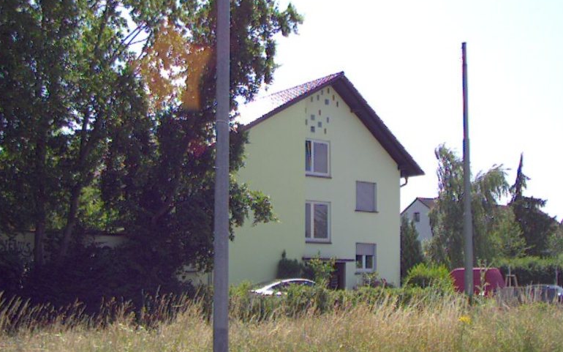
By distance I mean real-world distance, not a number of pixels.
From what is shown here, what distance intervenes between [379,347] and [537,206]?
208ft

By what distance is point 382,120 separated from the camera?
34029 mm

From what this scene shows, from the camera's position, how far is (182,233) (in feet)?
69.0

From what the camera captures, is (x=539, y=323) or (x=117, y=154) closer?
(x=539, y=323)

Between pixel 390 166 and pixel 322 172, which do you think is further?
pixel 390 166

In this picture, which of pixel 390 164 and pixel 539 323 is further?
pixel 390 164

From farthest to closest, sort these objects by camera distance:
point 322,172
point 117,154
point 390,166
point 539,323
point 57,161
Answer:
1. point 390,166
2. point 322,172
3. point 117,154
4. point 57,161
5. point 539,323

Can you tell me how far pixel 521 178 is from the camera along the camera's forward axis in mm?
68911

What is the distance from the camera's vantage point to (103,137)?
2241cm

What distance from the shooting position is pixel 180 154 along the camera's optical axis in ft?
72.1

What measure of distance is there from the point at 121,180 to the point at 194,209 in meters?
3.94

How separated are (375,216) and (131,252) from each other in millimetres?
16519

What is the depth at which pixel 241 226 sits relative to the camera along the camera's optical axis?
28.4 meters

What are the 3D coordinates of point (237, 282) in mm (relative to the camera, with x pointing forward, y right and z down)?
(22823, -1430, 3263)

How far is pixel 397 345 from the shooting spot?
9468 mm

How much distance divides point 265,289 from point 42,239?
7348 millimetres

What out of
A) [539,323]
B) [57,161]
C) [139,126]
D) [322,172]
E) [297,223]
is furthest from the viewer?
[322,172]

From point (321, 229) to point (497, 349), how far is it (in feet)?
70.6

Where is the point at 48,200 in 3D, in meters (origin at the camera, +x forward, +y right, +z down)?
(16.75, -5.57, 0.53)

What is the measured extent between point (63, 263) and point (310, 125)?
15824mm

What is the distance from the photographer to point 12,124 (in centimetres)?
1635

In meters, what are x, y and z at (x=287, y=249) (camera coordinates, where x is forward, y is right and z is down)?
(29.91, 0.21, 2.90)

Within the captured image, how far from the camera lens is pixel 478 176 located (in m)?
59.8
